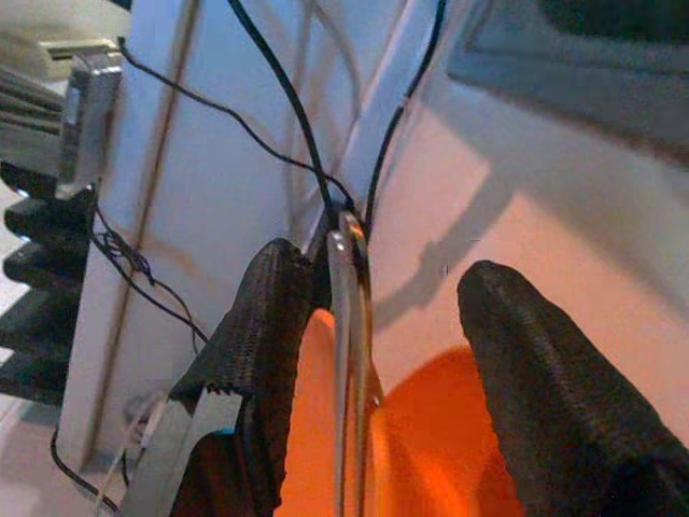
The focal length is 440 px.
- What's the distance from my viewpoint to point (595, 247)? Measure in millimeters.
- Around 135 mm.
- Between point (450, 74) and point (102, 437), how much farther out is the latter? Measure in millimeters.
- Estimated 272 mm.
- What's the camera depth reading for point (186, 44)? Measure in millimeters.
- 333 mm from the camera.
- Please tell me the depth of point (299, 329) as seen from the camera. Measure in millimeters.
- Looks like 89 mm.
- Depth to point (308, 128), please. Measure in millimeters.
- The depth is 316 mm.
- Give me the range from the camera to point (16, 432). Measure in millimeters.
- It's roughly 594 mm from the lens.
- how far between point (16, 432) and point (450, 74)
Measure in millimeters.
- That's roughly 702 mm.
